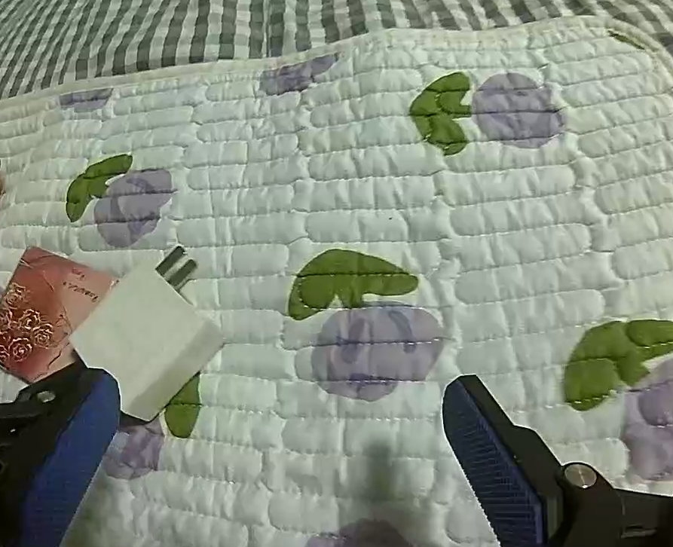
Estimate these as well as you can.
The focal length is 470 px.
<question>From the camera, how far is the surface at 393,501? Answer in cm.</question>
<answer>13.8 cm</answer>
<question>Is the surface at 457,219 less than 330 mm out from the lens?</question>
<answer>yes</answer>
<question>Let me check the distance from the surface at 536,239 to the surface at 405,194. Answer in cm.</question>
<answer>5.7 cm</answer>
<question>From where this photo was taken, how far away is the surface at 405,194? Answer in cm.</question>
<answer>19.1 cm</answer>
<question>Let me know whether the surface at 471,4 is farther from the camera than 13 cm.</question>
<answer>yes</answer>
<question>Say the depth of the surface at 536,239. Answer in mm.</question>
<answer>170 mm</answer>
